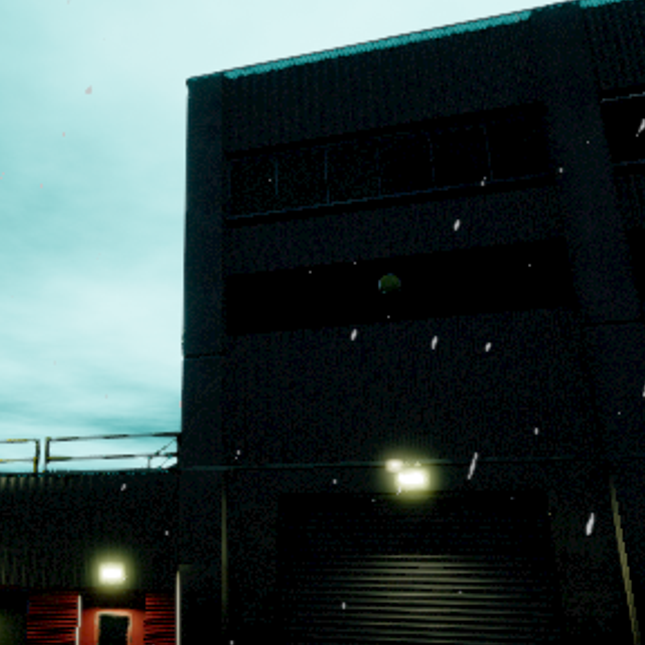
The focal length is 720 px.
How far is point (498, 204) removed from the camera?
16.4m

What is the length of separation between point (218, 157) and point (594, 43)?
8.46 meters

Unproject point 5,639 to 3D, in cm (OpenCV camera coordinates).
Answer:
(-687, 692, 1421)

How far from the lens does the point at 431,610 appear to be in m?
14.0

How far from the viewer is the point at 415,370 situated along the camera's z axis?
1528cm

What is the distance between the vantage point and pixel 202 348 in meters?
15.7

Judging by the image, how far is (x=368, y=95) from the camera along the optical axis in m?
17.8

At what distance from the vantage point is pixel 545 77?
17062mm

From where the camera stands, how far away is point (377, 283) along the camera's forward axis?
16046 mm

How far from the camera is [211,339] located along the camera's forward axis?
51.8 feet

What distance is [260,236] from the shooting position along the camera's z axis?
16.8 m

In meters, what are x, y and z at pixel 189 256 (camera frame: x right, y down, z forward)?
(-3.21, -1.53, 16.58)

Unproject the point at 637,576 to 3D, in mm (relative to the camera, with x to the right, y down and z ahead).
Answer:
(5104, 4351, 13400)

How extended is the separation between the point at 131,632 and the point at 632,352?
36.4ft
